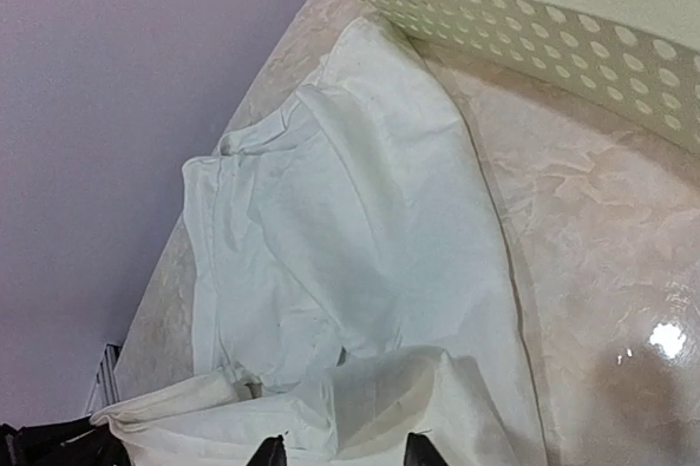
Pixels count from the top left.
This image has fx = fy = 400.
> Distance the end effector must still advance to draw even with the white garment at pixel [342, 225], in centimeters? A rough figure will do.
About 17 cm.
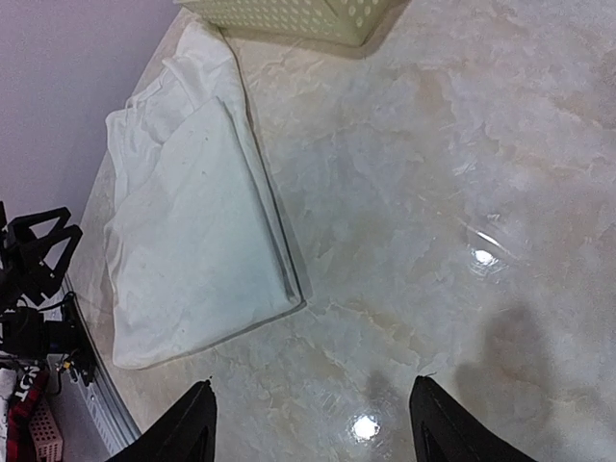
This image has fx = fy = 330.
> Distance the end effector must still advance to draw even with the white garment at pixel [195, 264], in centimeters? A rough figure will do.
About 20 cm.
